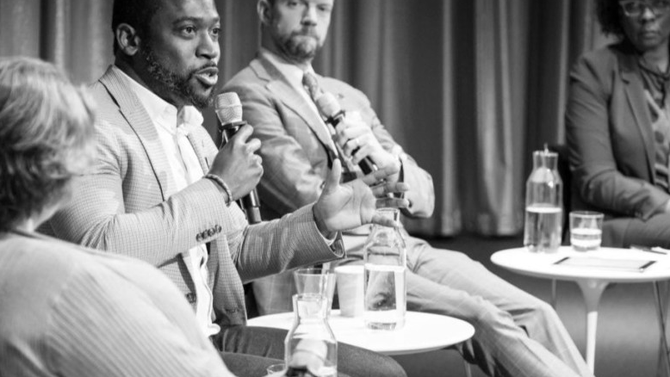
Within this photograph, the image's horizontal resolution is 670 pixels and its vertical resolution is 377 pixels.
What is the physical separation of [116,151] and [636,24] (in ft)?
12.3

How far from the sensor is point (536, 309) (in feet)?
18.4

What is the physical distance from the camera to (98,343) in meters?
2.25

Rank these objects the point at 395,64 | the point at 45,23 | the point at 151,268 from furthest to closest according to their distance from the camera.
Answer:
the point at 395,64 > the point at 45,23 > the point at 151,268

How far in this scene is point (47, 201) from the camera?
2.45m

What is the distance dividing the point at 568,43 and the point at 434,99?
0.80m

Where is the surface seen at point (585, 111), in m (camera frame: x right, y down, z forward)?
(0.85, -0.26, 7.39)

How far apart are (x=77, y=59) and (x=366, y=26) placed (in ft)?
6.83

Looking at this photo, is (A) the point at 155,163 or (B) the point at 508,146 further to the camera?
(B) the point at 508,146

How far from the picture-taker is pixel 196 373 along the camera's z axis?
7.74 ft

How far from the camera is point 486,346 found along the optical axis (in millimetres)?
5340

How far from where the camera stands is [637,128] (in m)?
7.31

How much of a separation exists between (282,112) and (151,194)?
6.46 feet

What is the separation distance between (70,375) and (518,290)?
3569 millimetres

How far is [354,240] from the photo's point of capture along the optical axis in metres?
5.83

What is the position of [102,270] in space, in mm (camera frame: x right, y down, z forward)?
(-247, 87, 2311)

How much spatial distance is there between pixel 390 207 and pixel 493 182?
20.3ft

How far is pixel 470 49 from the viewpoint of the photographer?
11633mm

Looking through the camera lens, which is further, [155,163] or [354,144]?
[354,144]

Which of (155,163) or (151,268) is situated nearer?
(151,268)

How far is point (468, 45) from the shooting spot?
11641mm

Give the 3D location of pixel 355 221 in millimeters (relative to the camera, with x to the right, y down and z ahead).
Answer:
(43, 70, 4602)

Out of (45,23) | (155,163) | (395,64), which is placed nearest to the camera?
(155,163)
